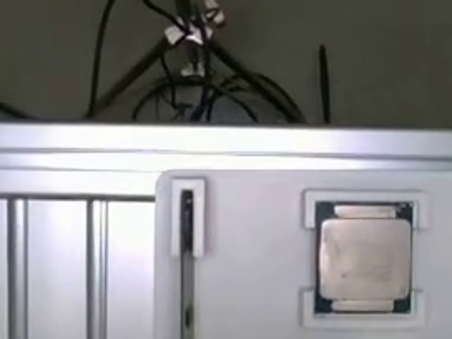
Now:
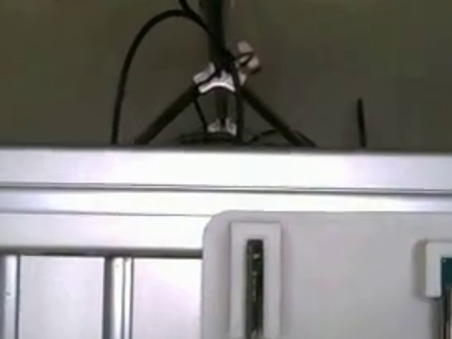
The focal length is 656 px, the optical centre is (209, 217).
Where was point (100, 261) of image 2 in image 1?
[84, 203]
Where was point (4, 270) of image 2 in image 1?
[15, 209]
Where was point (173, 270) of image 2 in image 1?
[137, 208]
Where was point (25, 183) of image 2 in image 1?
[21, 148]
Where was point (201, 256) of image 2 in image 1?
[154, 200]
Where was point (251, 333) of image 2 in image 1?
[185, 252]
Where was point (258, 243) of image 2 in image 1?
[189, 192]
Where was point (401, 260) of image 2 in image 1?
[290, 202]
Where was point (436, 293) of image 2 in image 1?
[312, 225]
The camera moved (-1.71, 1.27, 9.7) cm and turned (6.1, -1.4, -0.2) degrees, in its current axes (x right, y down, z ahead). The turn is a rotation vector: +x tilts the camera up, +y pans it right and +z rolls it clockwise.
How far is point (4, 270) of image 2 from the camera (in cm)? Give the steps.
Match in image 1: (15, 209)
Lens distortion: small
With the camera's turn undone = (15, 209) rotated by (-6.1, 1.4, 0.2) degrees = (31, 278)
Parallax in x = 31 - 4 = 27 px
Pixels from centre = 31 - 209 = -178 px
Depth = (focal length · move right - pixels from centre · move ahead) / parallax = (656 · (-1.71) - (-178) · 9.7) / 27 = (-1121.76 - (-1726.6)) / 27 = 604.84 / 27 = 22.4 cm
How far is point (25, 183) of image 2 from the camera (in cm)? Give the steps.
Match in image 1: (21, 148)
Lens distortion: small
With the camera's turn undone = (21, 148) rotated by (-6.1, 1.4, 0.2) degrees = (39, 218)
Parallax in y = 218 - 183 = 35 px
Pixels from centre = 218 - 217 = 1 px
Depth = (focal length · move down - pixels from centre · move ahead) / parallax = (656 · 1.27 - 1 · 9.7) / 35 = (833.12 - 9.7) / 35 = 823.42 / 35 = 23.5 cm
